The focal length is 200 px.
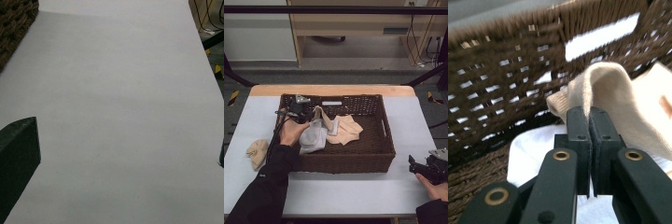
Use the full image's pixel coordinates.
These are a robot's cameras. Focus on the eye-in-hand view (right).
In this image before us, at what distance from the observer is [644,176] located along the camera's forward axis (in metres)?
0.061

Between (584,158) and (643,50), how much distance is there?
162 mm

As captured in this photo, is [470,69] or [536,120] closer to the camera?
[470,69]

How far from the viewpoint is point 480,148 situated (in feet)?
0.605

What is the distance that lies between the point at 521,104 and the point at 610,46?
0.092m

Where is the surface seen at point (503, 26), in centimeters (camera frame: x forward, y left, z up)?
(11.7, 3.3, 4.9)

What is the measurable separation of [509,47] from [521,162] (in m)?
0.087

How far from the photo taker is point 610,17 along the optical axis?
0.151 m

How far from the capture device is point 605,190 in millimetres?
83

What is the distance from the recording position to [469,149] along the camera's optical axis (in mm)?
180

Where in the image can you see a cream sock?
(608,93)

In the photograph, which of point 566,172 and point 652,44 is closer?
point 566,172

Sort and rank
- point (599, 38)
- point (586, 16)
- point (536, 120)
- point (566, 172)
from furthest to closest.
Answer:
point (536, 120) → point (599, 38) → point (586, 16) → point (566, 172)

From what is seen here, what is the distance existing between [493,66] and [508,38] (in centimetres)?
2.1

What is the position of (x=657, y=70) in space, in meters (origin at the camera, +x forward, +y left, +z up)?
(0.222, -0.108, 0.046)

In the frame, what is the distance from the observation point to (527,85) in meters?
0.158

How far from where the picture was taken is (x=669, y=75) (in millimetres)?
221

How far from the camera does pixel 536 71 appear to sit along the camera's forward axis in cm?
15.2
